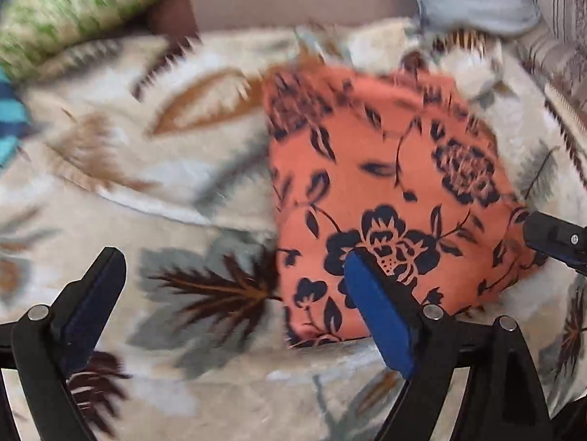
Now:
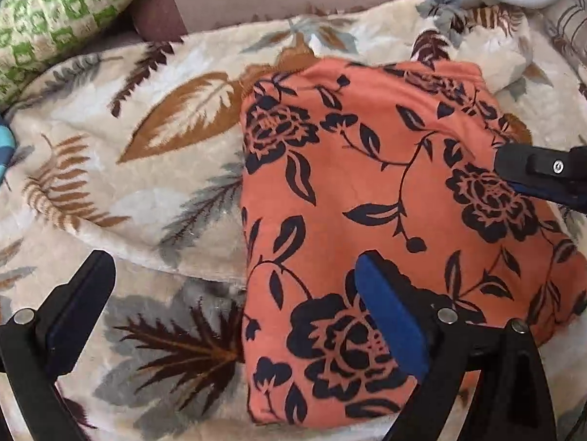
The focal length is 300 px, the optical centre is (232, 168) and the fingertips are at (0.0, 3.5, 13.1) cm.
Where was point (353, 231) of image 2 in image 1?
[365, 182]
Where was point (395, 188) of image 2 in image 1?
[394, 152]
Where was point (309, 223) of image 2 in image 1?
[332, 175]
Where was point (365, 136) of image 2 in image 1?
[370, 114]
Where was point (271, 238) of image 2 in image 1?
[302, 187]
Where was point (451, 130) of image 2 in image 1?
[436, 114]
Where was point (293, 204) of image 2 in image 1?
[319, 161]
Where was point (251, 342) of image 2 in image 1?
[291, 268]
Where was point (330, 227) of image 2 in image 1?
[348, 178]
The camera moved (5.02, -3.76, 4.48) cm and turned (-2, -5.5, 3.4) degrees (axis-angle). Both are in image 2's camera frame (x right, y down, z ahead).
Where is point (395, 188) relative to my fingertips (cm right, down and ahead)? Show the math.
Same point in image 1: (394, 152)
Lens distortion: too large to triangulate
Depth by eye: about 16.3 cm
Right of the camera: about 9.9 cm
Down from the camera: about 1.2 cm
Offset = (right, down, depth) - fingertips = (9.9, 1.2, 16.3) - (0.0, 3.5, 13.1) = (9.9, -2.3, 3.2) cm
Between the fingers? no
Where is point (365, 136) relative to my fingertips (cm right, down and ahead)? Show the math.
Same point in image 1: (370, 114)
Lens distortion: too large to triangulate
Depth by eye: about 18.7 cm
Right of the camera: about 8.9 cm
Down from the camera: about -2.2 cm
Offset = (right, down, depth) - fingertips = (8.9, -2.2, 18.7) - (0.0, 3.5, 13.1) = (8.9, -5.7, 5.6) cm
Between the fingers? no
